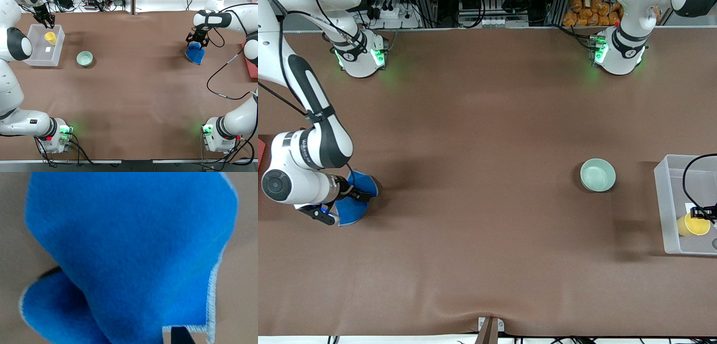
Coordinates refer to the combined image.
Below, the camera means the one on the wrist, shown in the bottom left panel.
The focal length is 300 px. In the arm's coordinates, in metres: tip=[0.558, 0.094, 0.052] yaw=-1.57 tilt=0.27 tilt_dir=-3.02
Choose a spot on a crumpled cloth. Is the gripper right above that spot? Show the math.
Crumpled cloth: pixel (134, 223)
Going straight down, the gripper lands at: (84, 332)
Error right in the image ≈ 0.027 m
Error up in the image ≈ 0.057 m
Image right, in the arm's axes = (cos(yaw), sin(yaw)) = (cos(-1.57), sin(-1.57)) = (0.001, -1.000)
Image up, in the arm's axes = (-sin(yaw), cos(yaw)) = (1.000, 0.001)
Move = error right × image right + error up × image up = 0.027 × (0.001, -1.000) + 0.057 × (1.000, 0.001) = (0.057, -0.027) m
Target = tip + move = (0.558, 0.094) + (0.057, -0.027) = (0.615, 0.067) m
Length of the move = √(0.057² + (-0.027)²) = 0.063 m
Lined up (within 0.02 m)? 0.063 ≥ 0.02, so no
